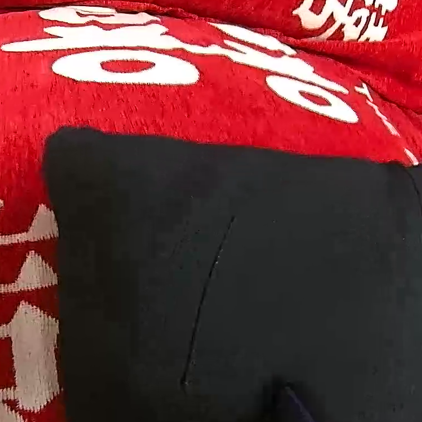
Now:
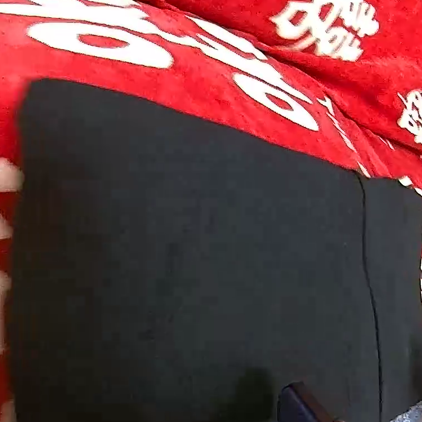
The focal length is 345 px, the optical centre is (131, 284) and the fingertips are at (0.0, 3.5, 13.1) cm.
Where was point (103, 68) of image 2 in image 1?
[131, 95]
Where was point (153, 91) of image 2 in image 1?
[184, 111]
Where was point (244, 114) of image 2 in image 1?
[280, 119]
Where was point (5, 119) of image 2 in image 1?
[39, 166]
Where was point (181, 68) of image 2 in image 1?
[209, 80]
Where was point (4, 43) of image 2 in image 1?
[29, 84]
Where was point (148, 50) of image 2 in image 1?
[174, 67]
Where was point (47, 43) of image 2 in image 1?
[72, 76]
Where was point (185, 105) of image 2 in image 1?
[216, 119]
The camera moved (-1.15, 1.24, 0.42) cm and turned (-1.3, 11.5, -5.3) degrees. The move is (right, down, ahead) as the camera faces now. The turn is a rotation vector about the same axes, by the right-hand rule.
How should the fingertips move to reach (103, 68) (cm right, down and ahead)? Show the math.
Match in image 1: (131, 95)
Lens distortion: too large to triangulate
Depth ≈ 21.6 cm
Right of the camera ≈ -2.1 cm
Down from the camera ≈ -15.8 cm
Offset = (right, down, depth) - fingertips = (-2.1, -15.8, 21.6) - (0.0, 3.5, 13.1) = (-2.1, -19.3, 8.5) cm
If I closed now, would that point be between the fingertips? no
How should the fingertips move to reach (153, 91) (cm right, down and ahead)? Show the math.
Match in image 1: (184, 111)
Lens distortion: too large to triangulate
Depth ≈ 22.5 cm
Right of the camera ≈ 1.7 cm
Down from the camera ≈ -14.2 cm
Offset = (right, down, depth) - fingertips = (1.7, -14.2, 22.5) - (0.0, 3.5, 13.1) = (1.7, -17.7, 9.4) cm
If I closed now, would that point be between the fingertips? no
